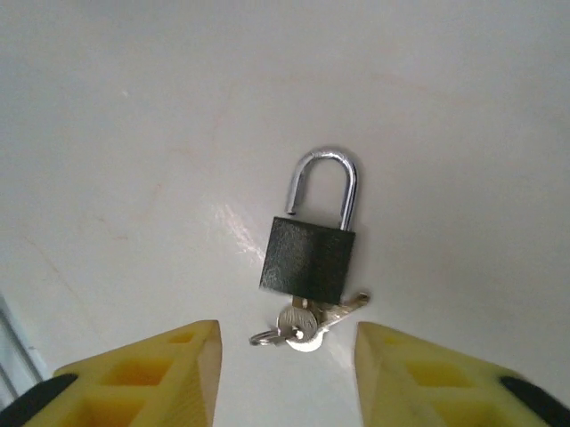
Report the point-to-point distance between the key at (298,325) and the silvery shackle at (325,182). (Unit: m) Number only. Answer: 0.060
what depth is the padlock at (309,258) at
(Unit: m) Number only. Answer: 0.134
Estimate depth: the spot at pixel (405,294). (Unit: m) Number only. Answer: 0.131
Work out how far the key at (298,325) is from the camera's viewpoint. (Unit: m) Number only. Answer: 0.145
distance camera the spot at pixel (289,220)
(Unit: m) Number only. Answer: 0.137
